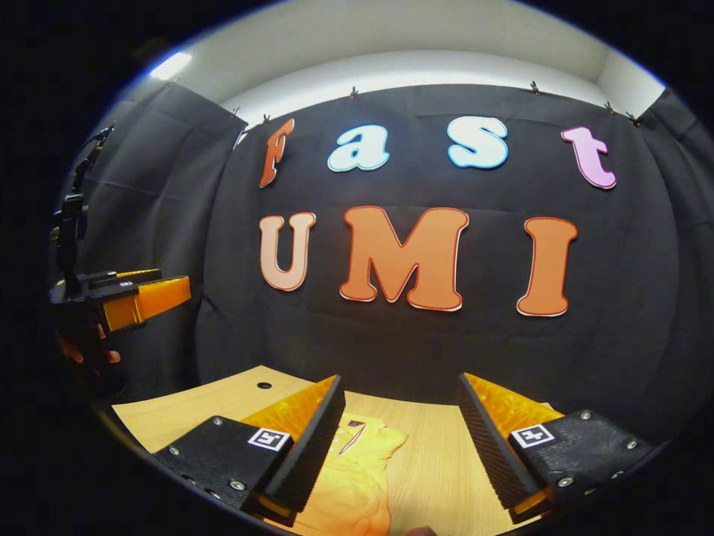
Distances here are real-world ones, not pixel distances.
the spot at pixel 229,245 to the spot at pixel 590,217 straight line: 1.222 meters
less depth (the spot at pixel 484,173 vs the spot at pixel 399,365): the spot at pixel 484,173
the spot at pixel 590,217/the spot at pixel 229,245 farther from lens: the spot at pixel 229,245
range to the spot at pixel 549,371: 0.477 meters
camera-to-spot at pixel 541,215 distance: 0.484 meters
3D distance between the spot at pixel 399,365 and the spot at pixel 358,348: 0.137 meters
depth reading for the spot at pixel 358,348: 0.706 meters
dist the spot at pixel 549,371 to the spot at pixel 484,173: 0.698 meters
